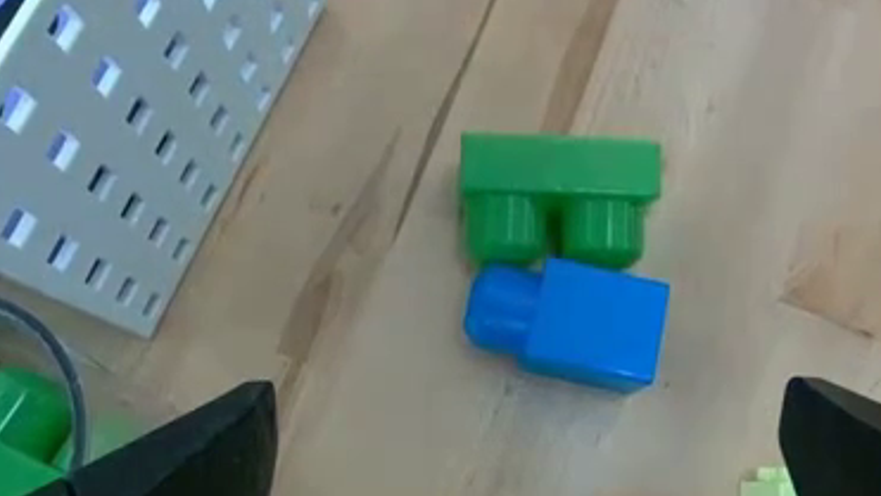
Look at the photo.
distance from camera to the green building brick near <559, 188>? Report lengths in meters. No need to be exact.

The camera is 0.24m from the green building brick near <559, 188>.

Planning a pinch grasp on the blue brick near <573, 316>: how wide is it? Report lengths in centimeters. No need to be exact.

Close to 3cm.

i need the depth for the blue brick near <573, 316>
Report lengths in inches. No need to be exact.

Looks like 9in.

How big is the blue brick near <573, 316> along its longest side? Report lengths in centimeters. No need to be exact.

About 6cm, I think.

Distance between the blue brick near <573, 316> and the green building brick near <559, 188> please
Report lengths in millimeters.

Estimated: 41mm.

